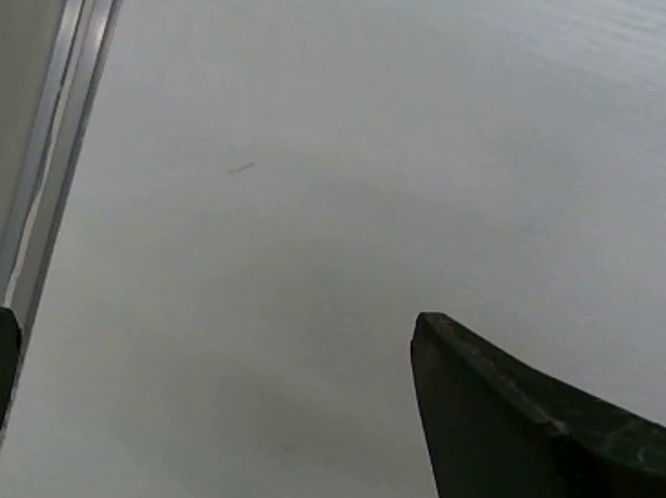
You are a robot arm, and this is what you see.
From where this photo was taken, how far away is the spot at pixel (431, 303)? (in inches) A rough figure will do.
12
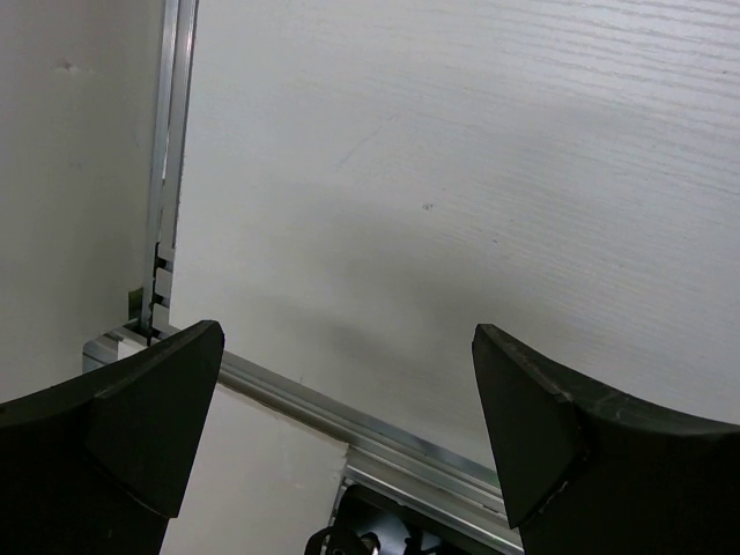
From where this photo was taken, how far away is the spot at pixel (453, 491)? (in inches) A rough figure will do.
11
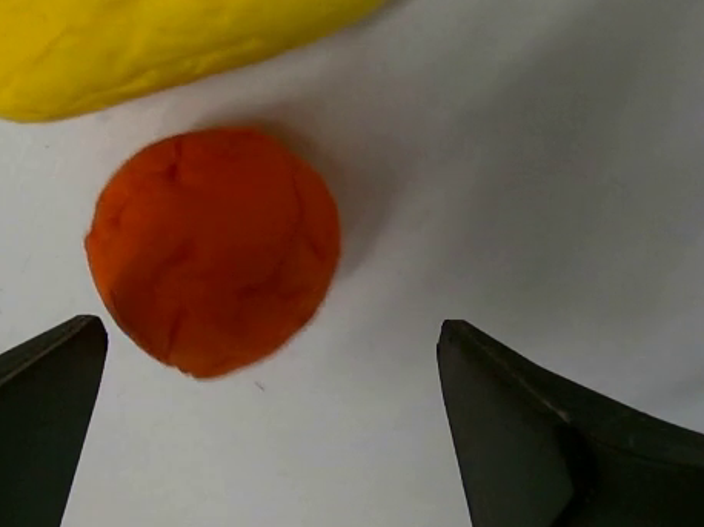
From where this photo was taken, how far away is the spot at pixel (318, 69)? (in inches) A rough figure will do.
6
